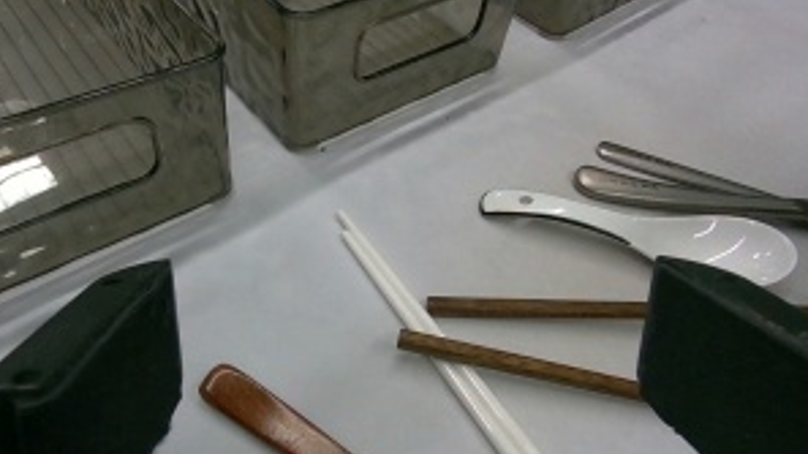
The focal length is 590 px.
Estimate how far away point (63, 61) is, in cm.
32.4
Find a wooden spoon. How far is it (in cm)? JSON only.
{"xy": [235, 392], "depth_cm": 21.2}
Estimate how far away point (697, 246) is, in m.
0.267
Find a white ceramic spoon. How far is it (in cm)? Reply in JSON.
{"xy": [735, 243], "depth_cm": 26.5}
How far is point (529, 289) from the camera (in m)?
0.258
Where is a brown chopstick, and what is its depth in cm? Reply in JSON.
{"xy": [433, 346], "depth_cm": 22.8}
